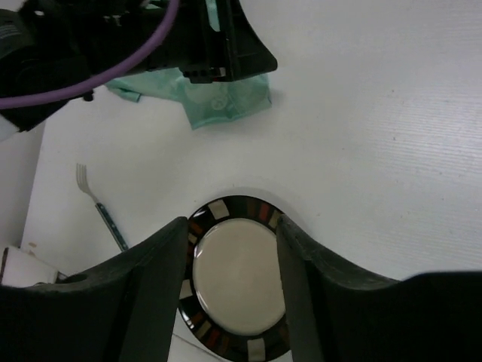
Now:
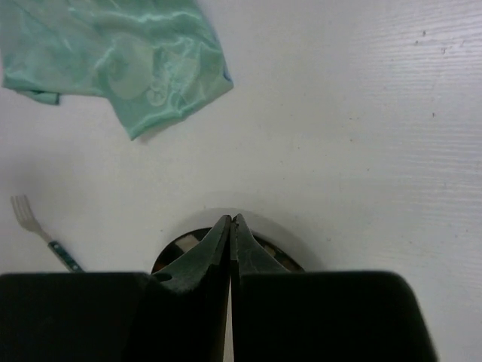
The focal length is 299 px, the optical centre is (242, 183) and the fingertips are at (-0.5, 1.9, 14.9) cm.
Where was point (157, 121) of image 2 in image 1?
[215, 120]
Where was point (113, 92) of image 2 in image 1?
[187, 97]
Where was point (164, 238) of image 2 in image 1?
[196, 204]
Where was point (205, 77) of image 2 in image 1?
[254, 97]
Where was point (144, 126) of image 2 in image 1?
[205, 122]
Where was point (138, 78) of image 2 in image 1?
[208, 91]
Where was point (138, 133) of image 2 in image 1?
[199, 126]
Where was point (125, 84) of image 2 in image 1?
[198, 93]
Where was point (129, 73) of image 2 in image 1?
[202, 86]
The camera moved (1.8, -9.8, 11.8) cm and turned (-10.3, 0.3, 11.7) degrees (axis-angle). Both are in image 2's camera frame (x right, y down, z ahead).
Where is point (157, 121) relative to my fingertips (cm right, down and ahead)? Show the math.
Match in image 1: (215, 120)
Lens distortion: small
With the camera's turn undone = (215, 120) rotated by (10.3, -0.3, -11.7) degrees = (193, 69)
Parallax in y = 69 - 121 = -52 px
Pixels from centre = 69 - 183 = -114 px
Depth = (focal length · move down - pixels from centre · move ahead) / parallax = (299 · (-9.8) - (-114) · 11.8) / (-52) = (-2930.2 - (-1345.2)) / (-52) = -1585 / (-52) = 30.5 cm
Right of the camera = (x - centre x) · depth / focal length = (157 - 242) · 30.5 / 299 = -8.7 cm
Down from the camera = (y - centre y) · depth / focal length = (121 - 183) · 30.5 / 299 = -6.3 cm
From the fingertips = (right, down, depth) - fingertips = (-8.7, -6.3, 30.5) - (-0.5, 1.9, 14.9) = (-8.2, -8.2, 15.6) cm
Would the fingertips close on that exact spot? no
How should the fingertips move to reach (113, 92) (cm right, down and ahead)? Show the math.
Match in image 1: (187, 97)
Lens distortion: small
With the camera's turn undone = (187, 97) rotated by (10.3, -0.3, -11.7) degrees = (158, 50)
Parallax in x = 158 - 113 = 45 px
Pixels from centre = 158 - 242 = -84 px
Depth = (focal length · move right - pixels from centre · move ahead) / parallax = (299 · 1.8 - (-84) · 11.8) / 45 = (538.2 - (-991.2)) / 45 = 1529.4 / 45 = 34.0 cm
Right of the camera = (x - centre x) · depth / focal length = (113 - 242) · 34.0 / 299 = -14.7 cm
Down from the camera = (y - centre y) · depth / focal length = (92 - 183) · 34.0 / 299 = -10.3 cm
From the fingertips = (right, down, depth) - fingertips = (-14.7, -10.3, 34.0) - (-0.5, 1.9, 14.9) = (-14.2, -12.2, 19.1) cm
Would the fingertips close on that exact spot? no
